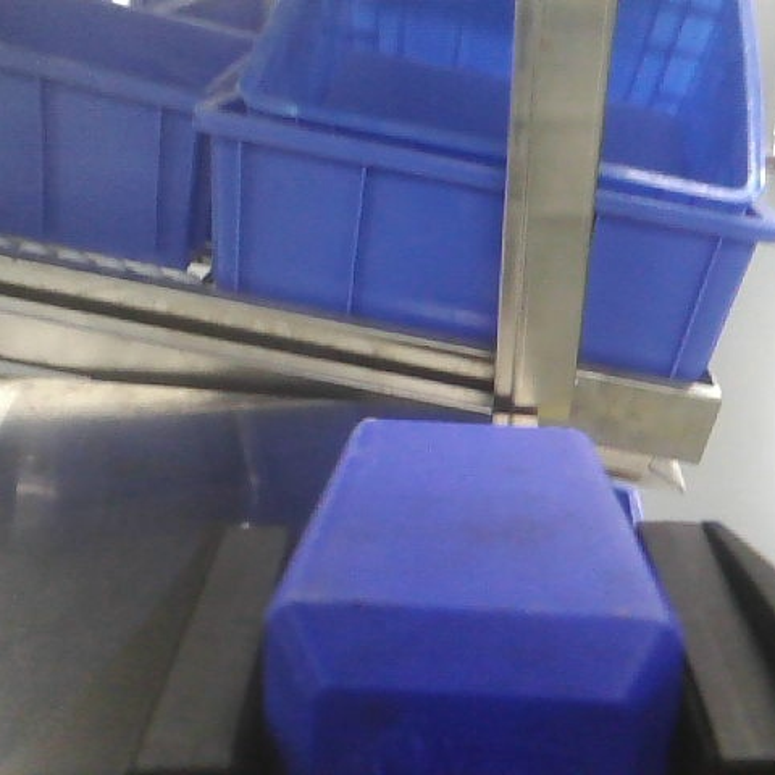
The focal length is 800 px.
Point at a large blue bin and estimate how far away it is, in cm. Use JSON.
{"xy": [343, 225], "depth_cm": 64.3}
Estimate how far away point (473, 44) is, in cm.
86.0
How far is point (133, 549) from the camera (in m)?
0.46
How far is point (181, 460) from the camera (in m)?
0.54
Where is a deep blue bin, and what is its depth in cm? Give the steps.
Location: (472, 622)
Endpoints: (275, 598), (662, 598)
Apparent span = 662 - 275 = 387 px
Real span ≈ 3.9 cm
Distance = focal length · real span / apparent span = 800 · 3.9 / 387 = 8.1 cm
